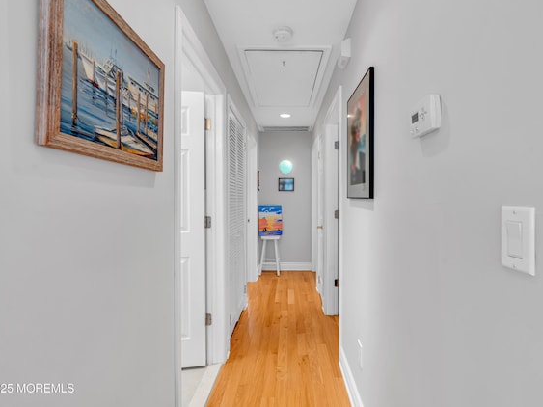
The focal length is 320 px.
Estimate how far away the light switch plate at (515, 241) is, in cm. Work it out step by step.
Opposite edges: (518, 206), (518, 271)
Real span ≈ 11.8 cm
Apparent span = 271 − 206 = 65 px
Distance = focal length × real span / apparent span = 320 × 11.8 / 65 = 58.1 cm
